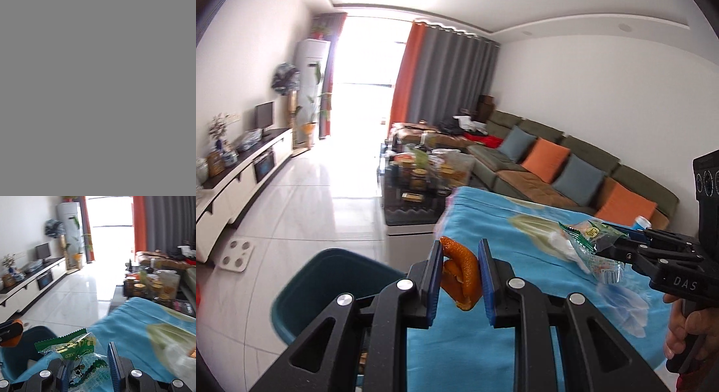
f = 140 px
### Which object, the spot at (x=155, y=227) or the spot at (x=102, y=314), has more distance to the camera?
the spot at (x=155, y=227)

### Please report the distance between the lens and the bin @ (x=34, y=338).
approx. 1.4ft

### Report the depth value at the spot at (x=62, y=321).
approx. 5.2ft

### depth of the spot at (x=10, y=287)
approx. 5.3ft

